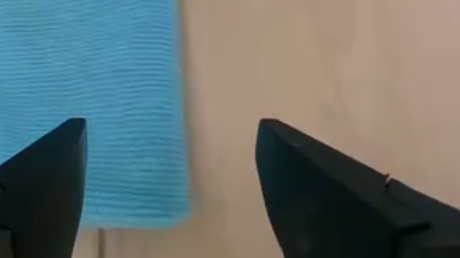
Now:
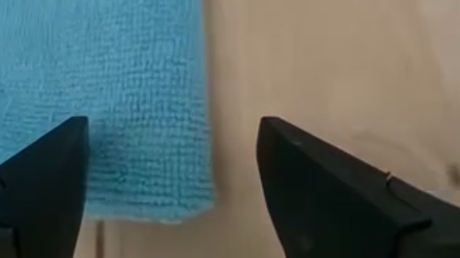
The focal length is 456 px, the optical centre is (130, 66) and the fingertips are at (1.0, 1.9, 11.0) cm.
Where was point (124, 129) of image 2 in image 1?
[120, 159]
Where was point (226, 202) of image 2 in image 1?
[201, 218]
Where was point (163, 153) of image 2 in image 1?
[152, 176]
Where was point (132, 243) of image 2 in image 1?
[129, 253]
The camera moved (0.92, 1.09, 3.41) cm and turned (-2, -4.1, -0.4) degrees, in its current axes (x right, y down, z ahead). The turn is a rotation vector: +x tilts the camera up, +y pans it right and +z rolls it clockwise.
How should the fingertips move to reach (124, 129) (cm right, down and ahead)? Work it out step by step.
In image 1: (120, 159)
Lens distortion: small
With the camera's turn undone = (120, 159) rotated by (2, 4.1, 0.4) degrees = (152, 143)
Disparity in x = 152 - 124 = 28 px
Pixels from centre = 152 - 130 = 22 px
Depth = (focal length × move right - pixels from centre × move ahead) / disparity = (456 × 0.92 - 22 × 3.41) / 28 = (419.52 - 75.02) / 28 = 344.5 / 28 = 12.3 cm
Right of the camera = (x - centre x) × depth / focal length = (124 - 130) × 12.3 / 456 = -0.2 cm
Down from the camera = (y - centre y) × depth / focal length = (129 - 66) × 12.3 / 456 = 1.7 cm
From the fingertips = (right, down, depth) - fingertips = (-0.2, 1.7, 12.3) - (1.0, 1.9, 11.0) = (-1.2, -0.2, 1.3) cm
If I closed now, would that point be between the fingertips? maybe
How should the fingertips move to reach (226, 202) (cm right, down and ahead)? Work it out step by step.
In image 1: (201, 218)
Lens distortion: small
With the camera's turn undone = (201, 218) rotated by (2, 4.1, 0.4) degrees = (233, 203)
Disparity in x = 233 - 226 = 7 px, too small to triangulate
Depth by eye ≈ 11.5 cm
Right of the camera = (x - centre x) × depth / focal length = (226 - 130) × 11.5 / 456 = 2.4 cm
Down from the camera = (y - centre y) × depth / focal length = (202 - 66) × 11.5 / 456 = 3.4 cm
From the fingertips = (right, down, depth) - fingertips = (2.4, 3.4, 11.5) - (1.0, 1.9, 11.0) = (1.4, 1.5, 0.5) cm
If I closed now, would that point be between the fingertips? maybe
